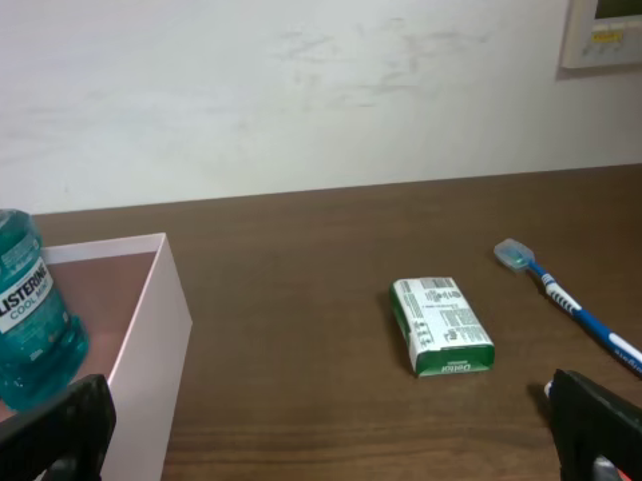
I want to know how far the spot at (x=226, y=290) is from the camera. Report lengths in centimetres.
42.8cm.

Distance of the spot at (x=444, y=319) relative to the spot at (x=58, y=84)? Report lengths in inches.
21.5in.

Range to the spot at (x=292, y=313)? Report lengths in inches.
15.4in.

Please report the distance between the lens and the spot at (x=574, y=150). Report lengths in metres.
0.622m.

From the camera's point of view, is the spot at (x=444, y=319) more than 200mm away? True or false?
True.

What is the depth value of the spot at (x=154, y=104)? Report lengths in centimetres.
56.4cm.

